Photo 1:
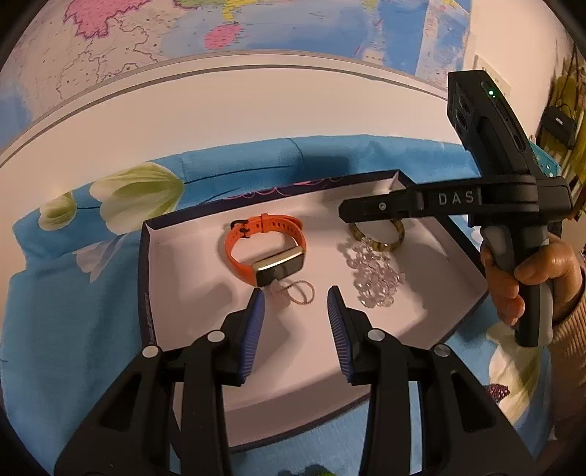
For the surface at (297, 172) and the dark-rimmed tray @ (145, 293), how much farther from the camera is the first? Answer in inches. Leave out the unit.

5.4

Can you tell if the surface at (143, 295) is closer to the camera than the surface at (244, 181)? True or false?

true

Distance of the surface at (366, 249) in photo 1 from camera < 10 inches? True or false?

true

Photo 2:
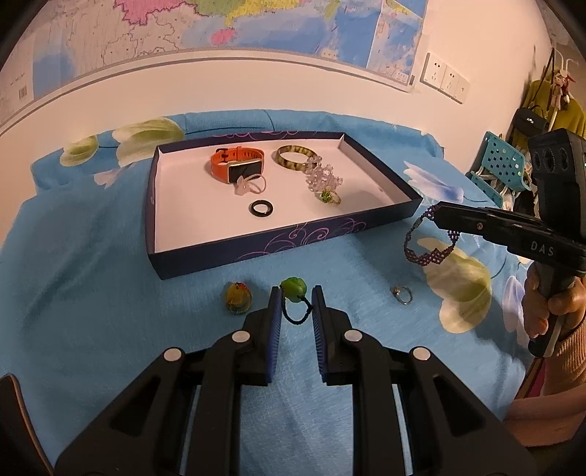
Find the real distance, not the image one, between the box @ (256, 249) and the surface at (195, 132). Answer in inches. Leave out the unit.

9.8

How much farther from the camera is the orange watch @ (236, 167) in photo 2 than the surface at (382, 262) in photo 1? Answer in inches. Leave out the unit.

1.4

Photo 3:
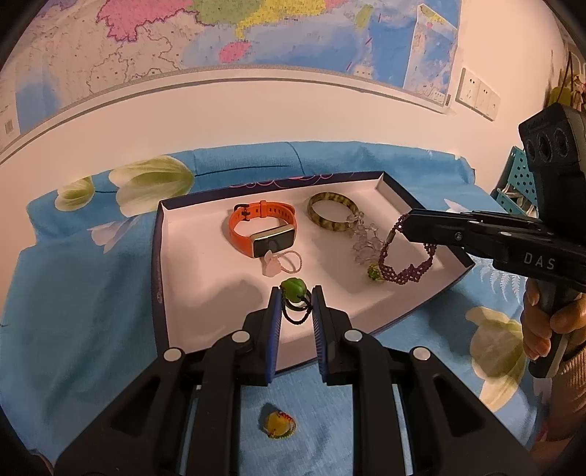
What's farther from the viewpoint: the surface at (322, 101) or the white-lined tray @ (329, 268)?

surface at (322, 101)

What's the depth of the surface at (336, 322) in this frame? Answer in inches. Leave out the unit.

3.5

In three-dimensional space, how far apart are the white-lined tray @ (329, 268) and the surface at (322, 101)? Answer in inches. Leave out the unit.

9.2

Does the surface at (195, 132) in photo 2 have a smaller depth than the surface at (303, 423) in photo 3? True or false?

false

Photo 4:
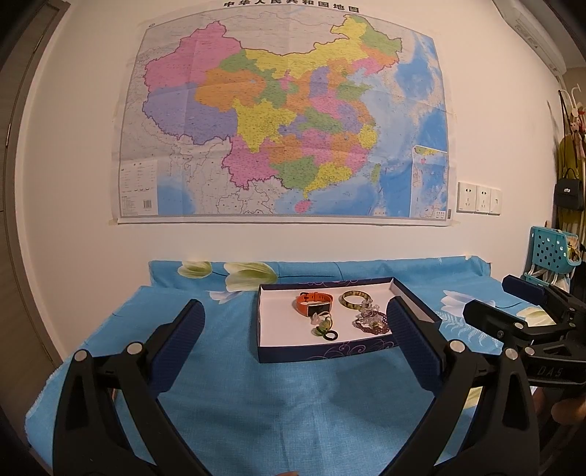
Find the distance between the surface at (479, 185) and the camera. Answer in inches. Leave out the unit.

20.2

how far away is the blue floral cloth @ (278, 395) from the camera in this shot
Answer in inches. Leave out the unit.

8.4

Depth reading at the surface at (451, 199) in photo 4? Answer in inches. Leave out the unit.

20.5

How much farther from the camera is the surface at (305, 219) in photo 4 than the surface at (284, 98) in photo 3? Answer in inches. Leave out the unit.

9.7

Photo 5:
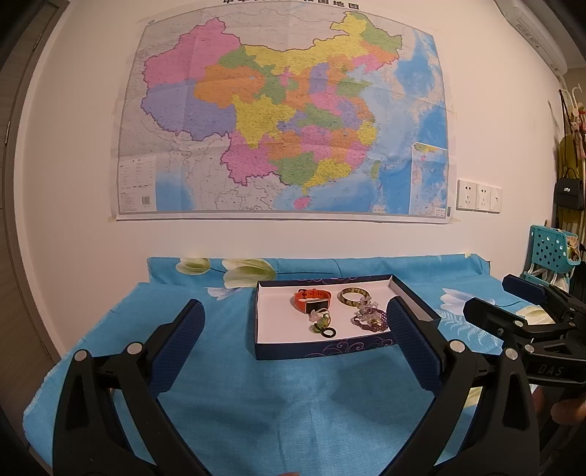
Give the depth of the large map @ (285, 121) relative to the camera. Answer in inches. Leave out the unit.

17.6

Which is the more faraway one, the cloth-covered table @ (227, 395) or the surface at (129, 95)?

surface at (129, 95)

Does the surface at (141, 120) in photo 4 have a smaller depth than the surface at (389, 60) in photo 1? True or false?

false

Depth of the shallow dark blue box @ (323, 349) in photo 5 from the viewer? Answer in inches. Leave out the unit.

10.7

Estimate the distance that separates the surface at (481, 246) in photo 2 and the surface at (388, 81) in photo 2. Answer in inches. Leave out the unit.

15.0

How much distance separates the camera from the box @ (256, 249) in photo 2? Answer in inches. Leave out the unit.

6.9

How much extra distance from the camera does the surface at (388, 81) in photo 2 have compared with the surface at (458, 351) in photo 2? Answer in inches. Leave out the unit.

9.2

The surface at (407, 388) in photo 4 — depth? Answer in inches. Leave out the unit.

8.2

